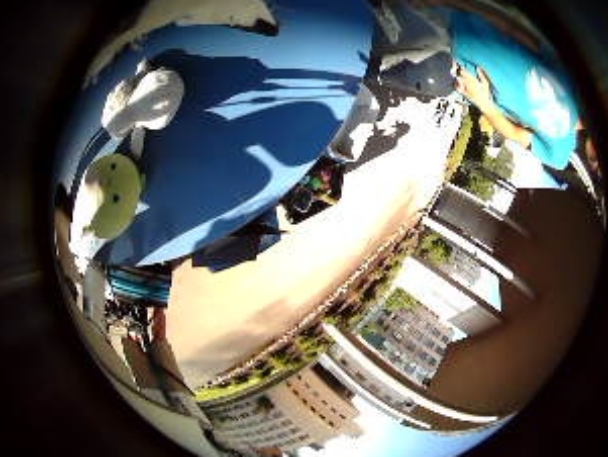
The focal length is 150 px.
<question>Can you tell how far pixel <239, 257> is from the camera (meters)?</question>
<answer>0.79</answer>
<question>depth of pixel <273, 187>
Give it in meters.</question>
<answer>0.36</answer>
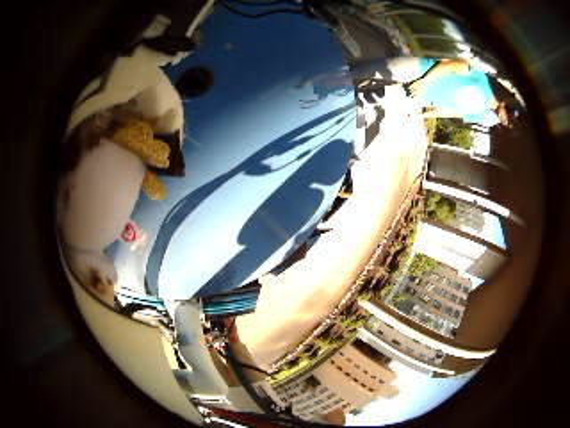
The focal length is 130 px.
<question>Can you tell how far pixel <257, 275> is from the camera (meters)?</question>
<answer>0.37</answer>
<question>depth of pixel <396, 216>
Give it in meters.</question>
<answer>4.42</answer>
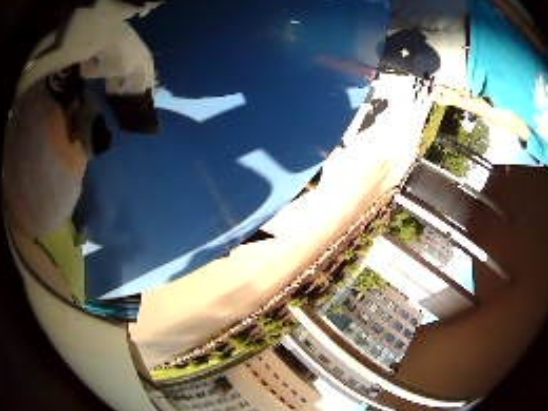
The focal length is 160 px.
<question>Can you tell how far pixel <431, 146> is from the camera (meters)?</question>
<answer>5.35</answer>
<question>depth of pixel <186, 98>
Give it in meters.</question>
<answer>0.12</answer>
